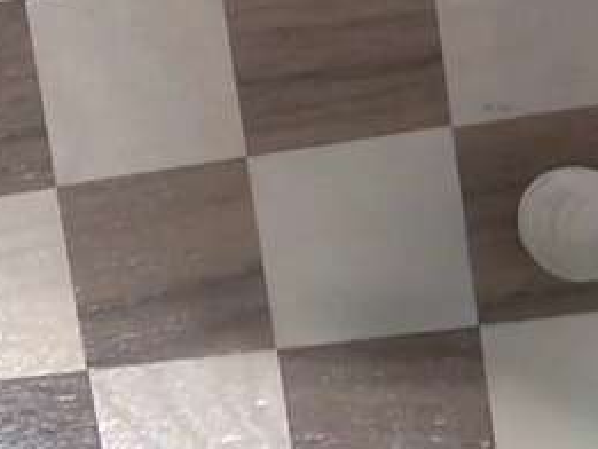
In this picture, how far from the camera is point 534,21, in cm?

13.0

Estimate the real-world distance between point 585,46 and point 26,280. (Unit: cm)

9.1

Let me know the depth of point 585,46. (Unit: cm)

13.0

I need the actual distance from point 51,166 to point 534,21, not the on-screen one. (Unit: cm)

7.5

How far is point 367,445 from where the picture was taken, in cm?

13.9

What is the depth value of point 264,40, in cm?

13.3

